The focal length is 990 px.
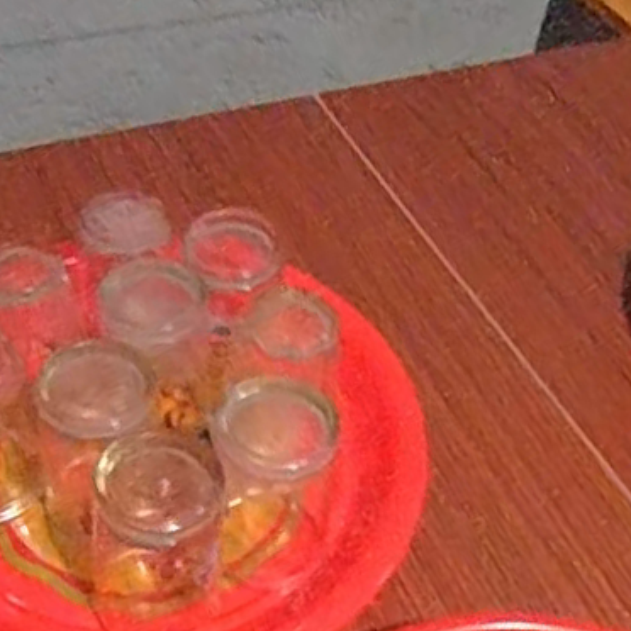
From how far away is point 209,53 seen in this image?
0.883 metres

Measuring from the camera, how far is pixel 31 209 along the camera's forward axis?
65.2cm

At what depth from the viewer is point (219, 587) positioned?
427 mm

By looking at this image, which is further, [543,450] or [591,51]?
[591,51]

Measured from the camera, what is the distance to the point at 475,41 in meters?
1.007

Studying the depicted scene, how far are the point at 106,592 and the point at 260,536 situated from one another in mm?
72

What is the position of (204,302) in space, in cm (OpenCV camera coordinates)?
(-5.1, -0.6, 44.6)

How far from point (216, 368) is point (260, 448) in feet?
0.149

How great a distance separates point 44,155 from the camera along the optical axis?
0.638 m

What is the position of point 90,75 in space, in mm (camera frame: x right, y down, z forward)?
(-198, -211, 853)

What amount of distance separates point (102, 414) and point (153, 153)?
294 millimetres

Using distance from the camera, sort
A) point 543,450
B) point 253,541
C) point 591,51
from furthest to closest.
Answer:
point 591,51, point 543,450, point 253,541

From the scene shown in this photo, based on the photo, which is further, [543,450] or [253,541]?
[543,450]

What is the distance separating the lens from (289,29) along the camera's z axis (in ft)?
2.973

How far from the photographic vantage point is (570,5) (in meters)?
1.003

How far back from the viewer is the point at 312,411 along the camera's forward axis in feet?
1.304

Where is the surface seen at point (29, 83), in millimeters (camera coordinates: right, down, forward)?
(-248, -201, 837)

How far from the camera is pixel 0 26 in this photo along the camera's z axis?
31.14 inches

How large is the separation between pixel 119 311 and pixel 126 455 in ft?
0.234

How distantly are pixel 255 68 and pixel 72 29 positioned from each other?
0.181 metres

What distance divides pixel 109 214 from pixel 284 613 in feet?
0.659

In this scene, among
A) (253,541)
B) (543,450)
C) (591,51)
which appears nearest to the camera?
(253,541)
